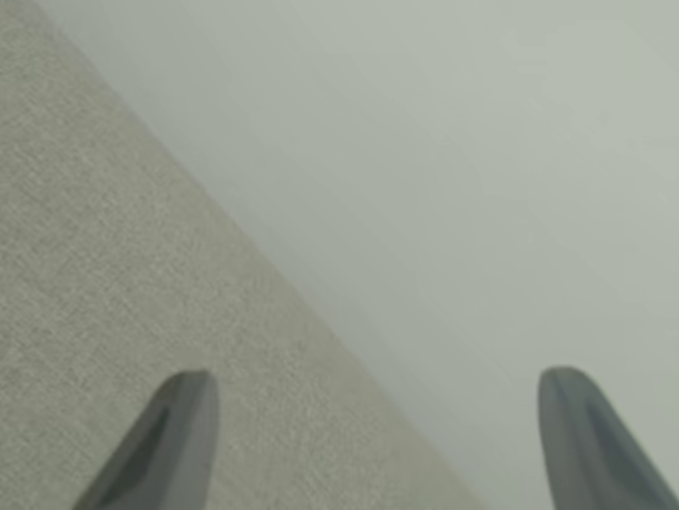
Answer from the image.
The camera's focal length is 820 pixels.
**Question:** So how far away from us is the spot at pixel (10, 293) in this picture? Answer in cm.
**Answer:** roughly 27.2 cm

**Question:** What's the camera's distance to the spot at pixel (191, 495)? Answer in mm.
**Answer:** roughly 91 mm

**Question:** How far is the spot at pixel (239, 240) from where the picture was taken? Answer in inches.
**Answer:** roughly 17.1 in

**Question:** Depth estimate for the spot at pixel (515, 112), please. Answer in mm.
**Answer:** roughly 593 mm

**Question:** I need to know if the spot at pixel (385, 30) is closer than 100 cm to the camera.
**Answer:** yes

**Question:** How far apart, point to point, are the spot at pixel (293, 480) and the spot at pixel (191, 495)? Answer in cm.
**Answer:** roughly 25.3 cm

